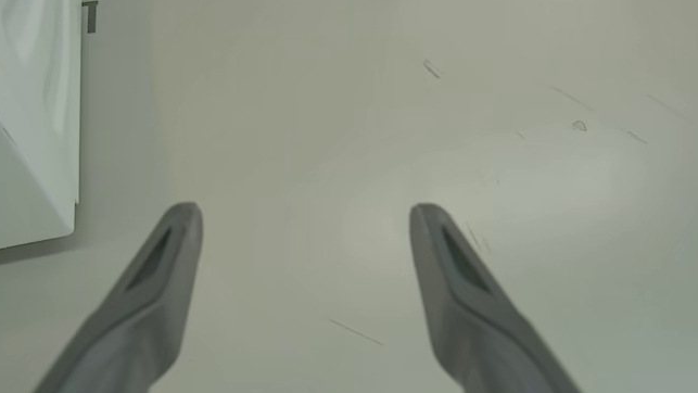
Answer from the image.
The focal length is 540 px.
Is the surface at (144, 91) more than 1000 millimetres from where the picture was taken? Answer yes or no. No.
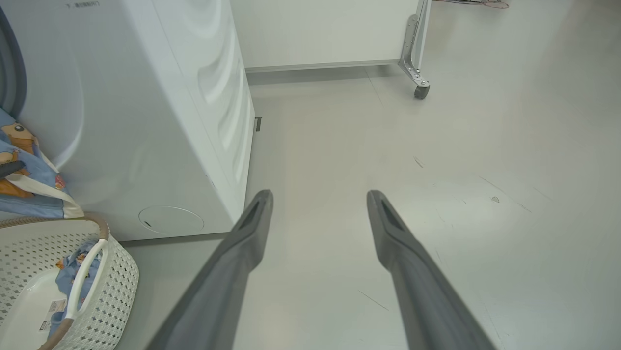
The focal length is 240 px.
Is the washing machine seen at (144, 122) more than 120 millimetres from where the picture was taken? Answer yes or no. Yes.
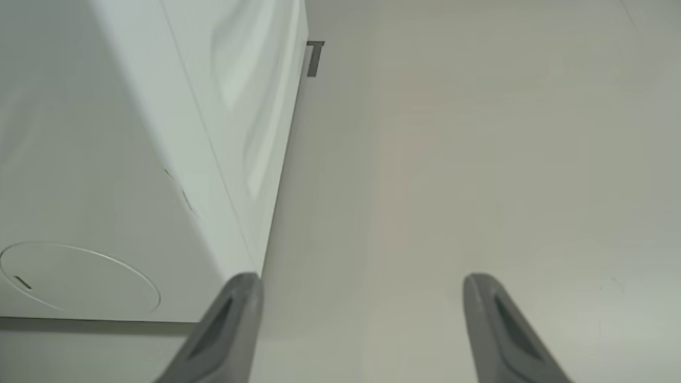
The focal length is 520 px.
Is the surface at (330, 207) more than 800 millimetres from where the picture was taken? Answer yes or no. No.
